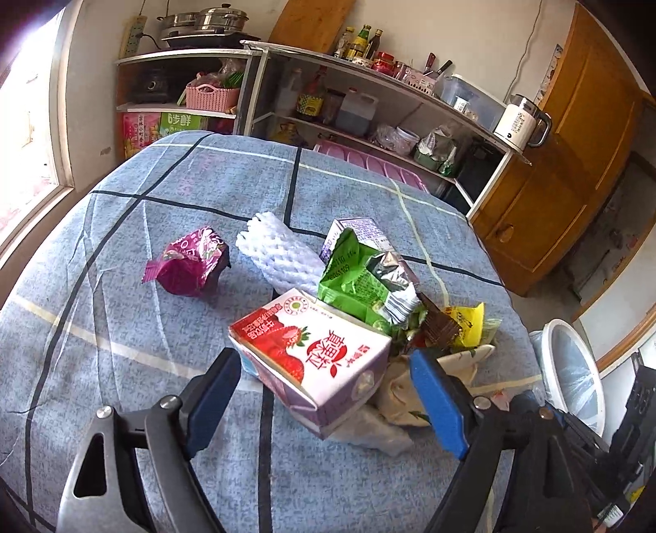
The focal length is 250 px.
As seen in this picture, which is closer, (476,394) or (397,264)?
(397,264)

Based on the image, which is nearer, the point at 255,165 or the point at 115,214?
the point at 115,214

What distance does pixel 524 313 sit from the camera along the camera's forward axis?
1.265 m

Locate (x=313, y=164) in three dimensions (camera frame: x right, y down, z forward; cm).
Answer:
(-1.7, -17.8, 35.1)

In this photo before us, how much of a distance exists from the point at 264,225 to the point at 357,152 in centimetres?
105.0

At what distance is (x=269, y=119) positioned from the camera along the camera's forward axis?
3.296 ft

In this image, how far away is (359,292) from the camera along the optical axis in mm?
133

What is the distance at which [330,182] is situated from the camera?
32.8 cm

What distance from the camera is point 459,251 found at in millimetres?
324

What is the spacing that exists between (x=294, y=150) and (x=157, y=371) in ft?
1.185

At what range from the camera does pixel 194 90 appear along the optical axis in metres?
0.639

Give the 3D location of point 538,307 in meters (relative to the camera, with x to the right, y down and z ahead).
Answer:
(1.657, 0.192, 1.418)

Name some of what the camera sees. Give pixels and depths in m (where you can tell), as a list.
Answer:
- crumpled magenta wrapper (188, 262): 0.130 m
- white foam fruit net (279, 254)
- purple drink carton (356, 231)
- yellow wrapper (467, 322): 0.185 m
- torn green foil snack bag (361, 279): 0.136 m

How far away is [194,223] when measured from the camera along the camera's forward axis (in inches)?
7.97

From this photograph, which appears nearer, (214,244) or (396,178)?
(214,244)

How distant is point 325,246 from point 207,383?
0.143m

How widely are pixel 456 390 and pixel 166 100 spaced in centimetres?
126.3

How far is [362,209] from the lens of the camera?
310mm
